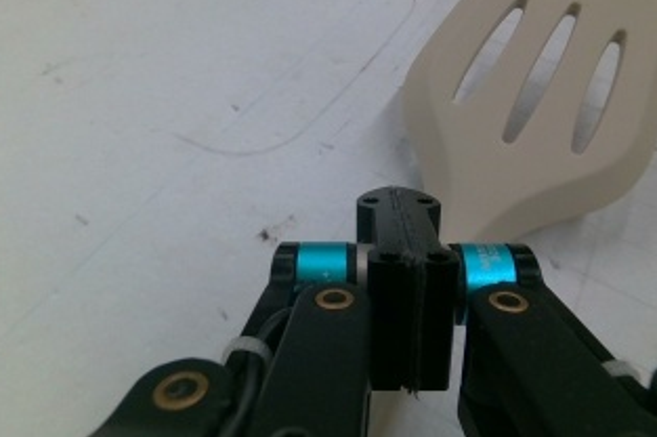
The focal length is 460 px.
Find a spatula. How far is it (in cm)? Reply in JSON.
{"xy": [513, 179], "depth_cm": 13.5}
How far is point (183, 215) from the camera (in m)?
0.142
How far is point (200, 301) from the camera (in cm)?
12.6
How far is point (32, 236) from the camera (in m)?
0.135
